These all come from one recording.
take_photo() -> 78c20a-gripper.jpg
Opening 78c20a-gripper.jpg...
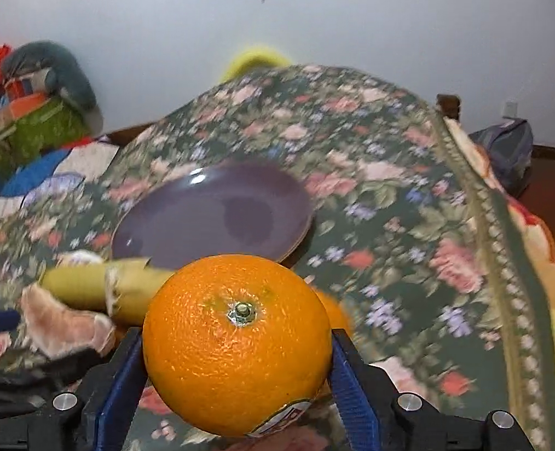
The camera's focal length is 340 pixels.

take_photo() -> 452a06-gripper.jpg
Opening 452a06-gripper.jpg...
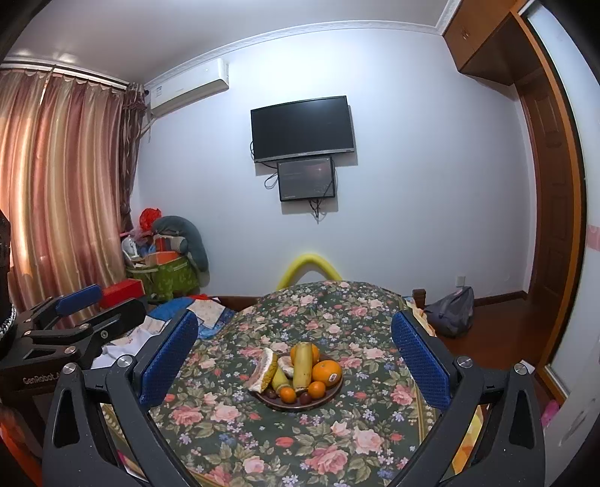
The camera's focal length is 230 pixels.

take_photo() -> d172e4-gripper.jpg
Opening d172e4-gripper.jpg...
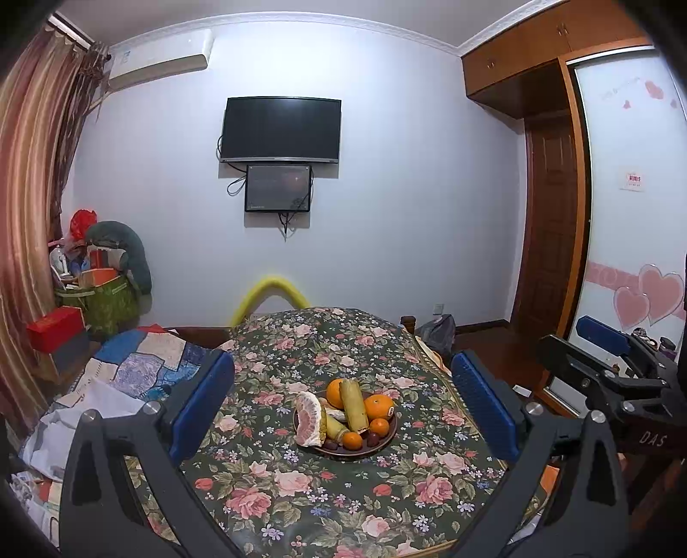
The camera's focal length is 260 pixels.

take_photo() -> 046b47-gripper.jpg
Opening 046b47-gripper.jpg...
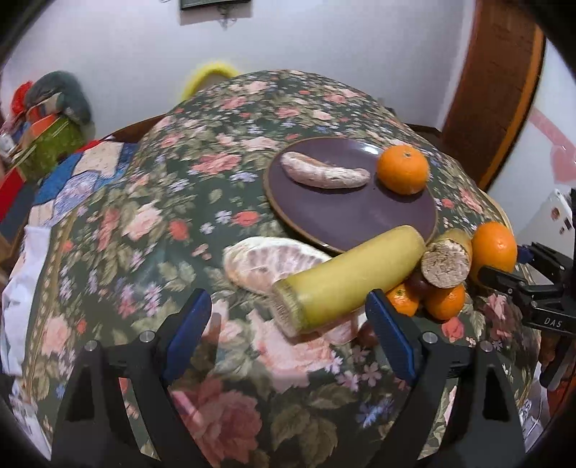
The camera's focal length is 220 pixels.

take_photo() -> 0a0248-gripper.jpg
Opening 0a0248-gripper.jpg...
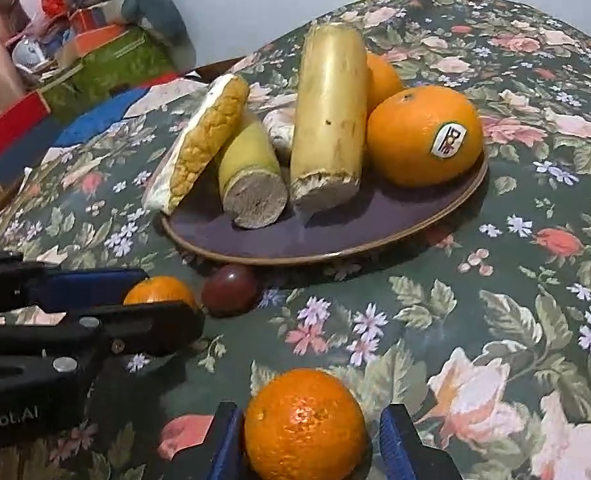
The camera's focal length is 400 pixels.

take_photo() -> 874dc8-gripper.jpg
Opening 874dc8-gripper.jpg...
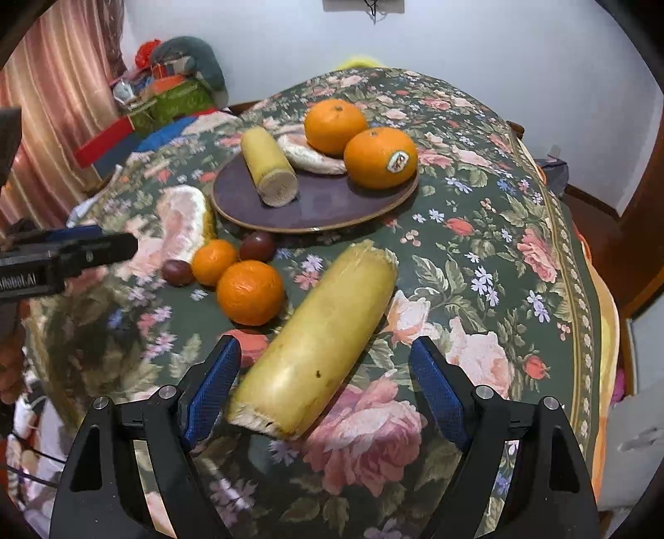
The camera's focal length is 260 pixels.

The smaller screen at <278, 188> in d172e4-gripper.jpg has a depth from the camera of 146.5 centimeters.
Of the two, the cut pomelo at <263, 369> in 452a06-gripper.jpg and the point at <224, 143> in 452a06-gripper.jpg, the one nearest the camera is the cut pomelo at <263, 369> in 452a06-gripper.jpg.
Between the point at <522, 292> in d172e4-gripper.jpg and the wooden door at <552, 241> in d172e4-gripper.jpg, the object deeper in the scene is the point at <522, 292> in d172e4-gripper.jpg.
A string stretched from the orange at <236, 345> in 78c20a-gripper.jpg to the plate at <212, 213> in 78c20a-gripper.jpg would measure 25.9 centimeters.
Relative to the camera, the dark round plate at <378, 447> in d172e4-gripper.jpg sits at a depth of 37.2 centimeters.
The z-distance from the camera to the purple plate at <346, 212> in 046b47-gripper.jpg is 21.5 centimeters.
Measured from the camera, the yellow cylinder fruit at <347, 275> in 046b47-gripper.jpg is 11.8 centimeters away.
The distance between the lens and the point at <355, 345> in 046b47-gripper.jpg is 13.0 centimeters.
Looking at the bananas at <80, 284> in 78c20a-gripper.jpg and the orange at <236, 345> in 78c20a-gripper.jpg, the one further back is the bananas.
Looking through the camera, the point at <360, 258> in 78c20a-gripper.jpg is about 26.8 centimeters away.
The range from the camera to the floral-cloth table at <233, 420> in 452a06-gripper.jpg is 32.8 centimeters.
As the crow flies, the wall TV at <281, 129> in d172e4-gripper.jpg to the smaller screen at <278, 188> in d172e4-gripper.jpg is 38.1 centimeters.
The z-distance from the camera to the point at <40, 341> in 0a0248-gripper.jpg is 9.8 centimeters.
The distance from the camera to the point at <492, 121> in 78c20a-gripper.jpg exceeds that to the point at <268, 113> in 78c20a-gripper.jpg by 85.7 centimeters.
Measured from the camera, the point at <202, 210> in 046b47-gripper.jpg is 19.8 centimeters away.
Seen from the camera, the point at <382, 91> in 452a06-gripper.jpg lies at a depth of 136.1 centimeters.
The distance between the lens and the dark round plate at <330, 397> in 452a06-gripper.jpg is 37.4 centimeters.
